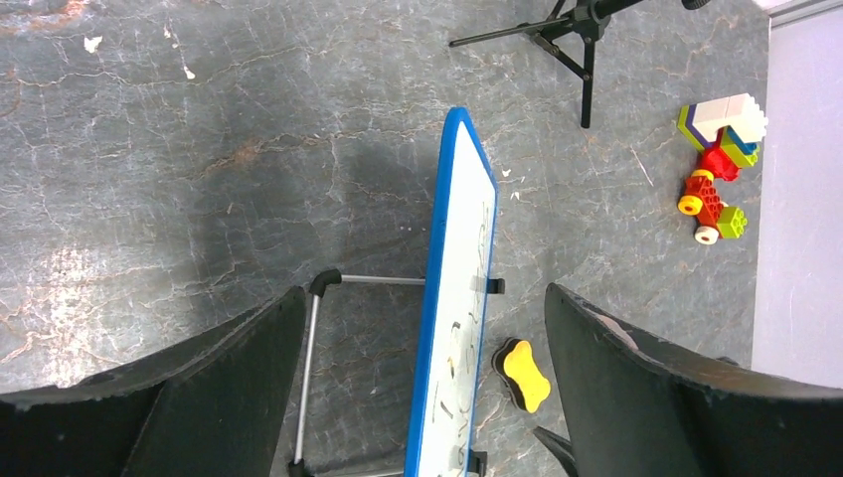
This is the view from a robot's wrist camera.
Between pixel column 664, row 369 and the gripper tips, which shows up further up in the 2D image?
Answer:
The gripper tips.
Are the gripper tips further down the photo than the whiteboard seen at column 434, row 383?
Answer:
No.
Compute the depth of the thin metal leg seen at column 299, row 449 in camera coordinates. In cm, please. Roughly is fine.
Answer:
30
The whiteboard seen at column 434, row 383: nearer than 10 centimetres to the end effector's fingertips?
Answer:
Yes.
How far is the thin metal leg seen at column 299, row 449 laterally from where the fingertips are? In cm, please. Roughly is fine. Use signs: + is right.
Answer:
-9
